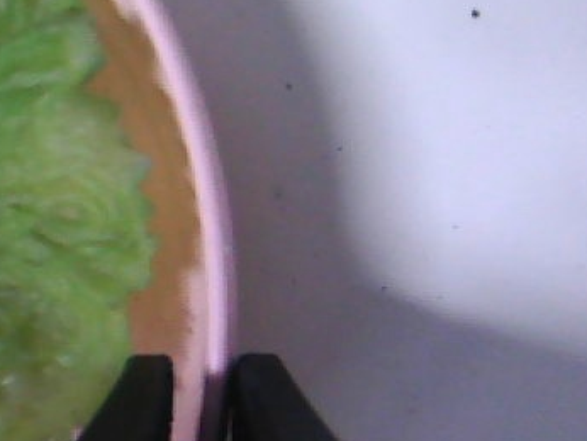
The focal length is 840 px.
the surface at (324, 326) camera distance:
16.1 cm
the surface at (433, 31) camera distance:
15.6 cm
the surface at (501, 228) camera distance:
15.0 cm
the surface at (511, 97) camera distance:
15.1 cm
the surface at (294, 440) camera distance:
9.3 cm
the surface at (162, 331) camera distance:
15.4 cm
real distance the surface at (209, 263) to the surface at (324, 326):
2.6 cm
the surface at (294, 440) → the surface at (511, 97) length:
8.3 cm
